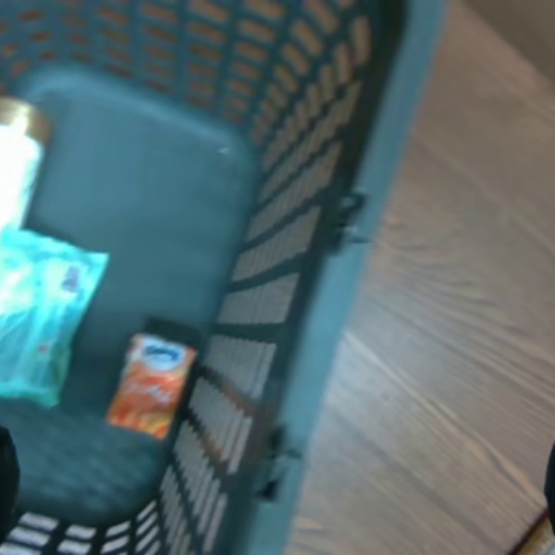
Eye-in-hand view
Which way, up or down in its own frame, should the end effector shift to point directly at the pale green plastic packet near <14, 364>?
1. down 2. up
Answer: 1. down
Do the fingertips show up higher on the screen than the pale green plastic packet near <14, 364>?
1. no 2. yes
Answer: 1. no
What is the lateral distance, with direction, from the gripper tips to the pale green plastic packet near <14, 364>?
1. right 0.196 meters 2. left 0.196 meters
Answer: 2. left 0.196 meters
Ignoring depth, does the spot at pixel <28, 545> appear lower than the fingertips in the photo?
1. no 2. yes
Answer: 2. yes
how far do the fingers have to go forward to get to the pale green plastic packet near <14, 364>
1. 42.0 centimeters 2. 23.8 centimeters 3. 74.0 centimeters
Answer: 2. 23.8 centimeters
